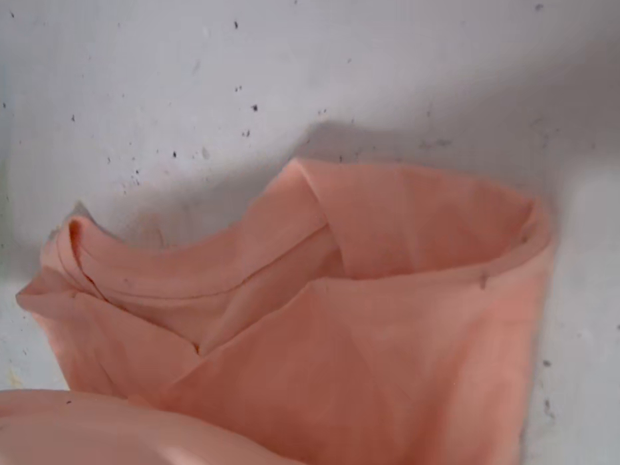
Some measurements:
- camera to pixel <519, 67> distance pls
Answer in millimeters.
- 138 mm.
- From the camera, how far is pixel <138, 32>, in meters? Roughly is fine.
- 0.22 m.
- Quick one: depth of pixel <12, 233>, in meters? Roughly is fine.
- 0.32 m.
